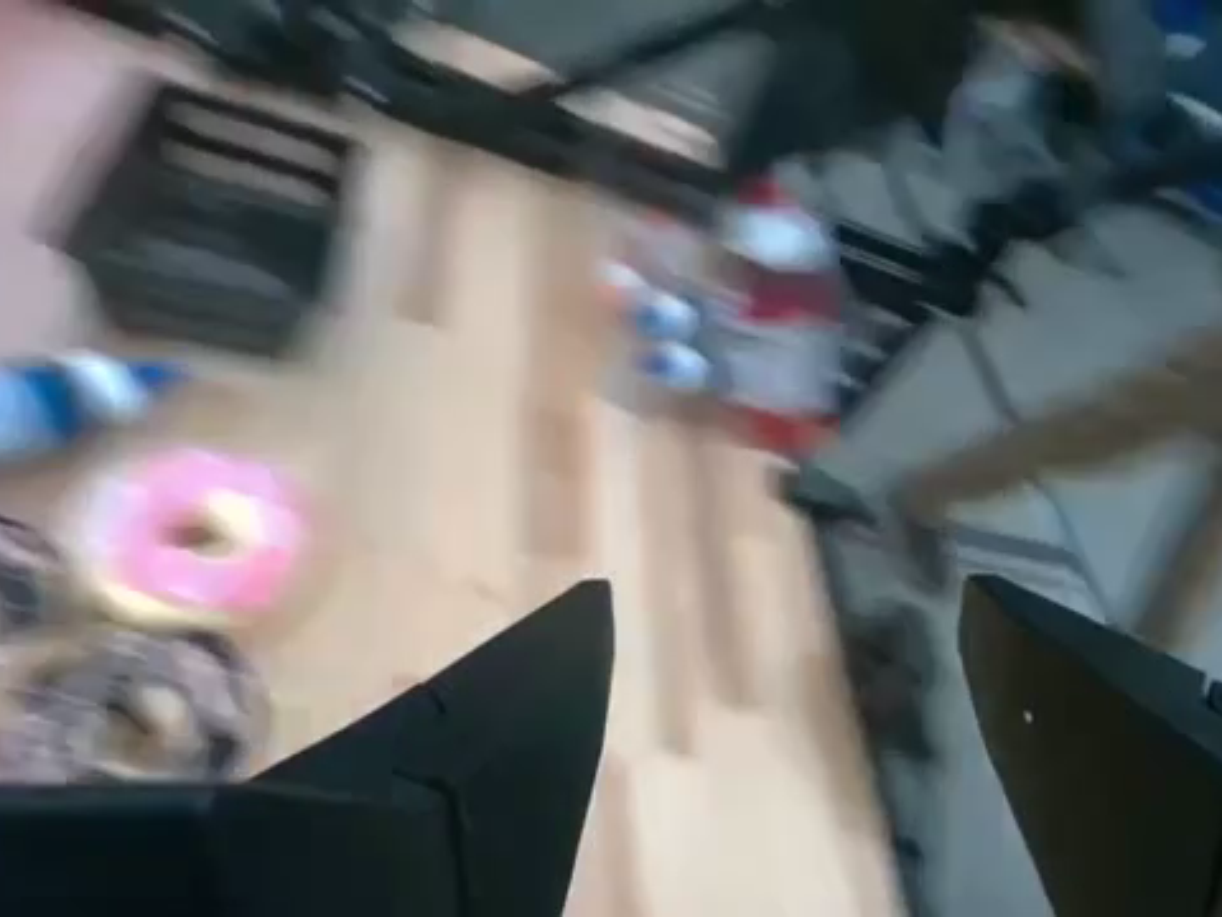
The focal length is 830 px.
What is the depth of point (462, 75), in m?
0.656
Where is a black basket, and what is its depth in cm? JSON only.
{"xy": [204, 227], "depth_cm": 46.6}
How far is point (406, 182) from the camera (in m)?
0.577
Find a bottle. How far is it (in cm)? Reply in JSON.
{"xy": [1, 416], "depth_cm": 31.4}
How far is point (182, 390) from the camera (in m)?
0.392
